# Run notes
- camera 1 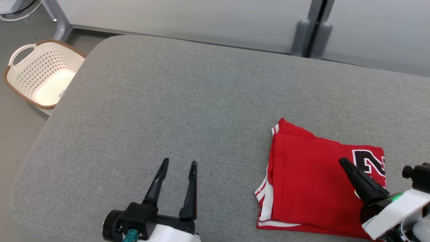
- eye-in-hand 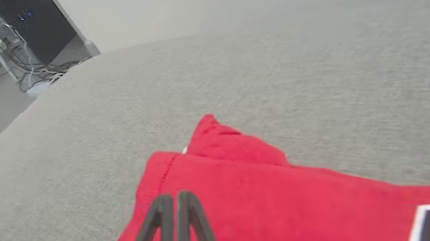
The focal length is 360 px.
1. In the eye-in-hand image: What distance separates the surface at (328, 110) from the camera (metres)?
0.246m
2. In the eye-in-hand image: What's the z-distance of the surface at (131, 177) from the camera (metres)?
0.279m
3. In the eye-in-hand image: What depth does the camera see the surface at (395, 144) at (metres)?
0.203m
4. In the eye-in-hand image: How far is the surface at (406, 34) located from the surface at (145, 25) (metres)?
0.849m
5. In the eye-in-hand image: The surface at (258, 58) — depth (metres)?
0.345m
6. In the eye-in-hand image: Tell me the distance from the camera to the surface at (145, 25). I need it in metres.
1.037m
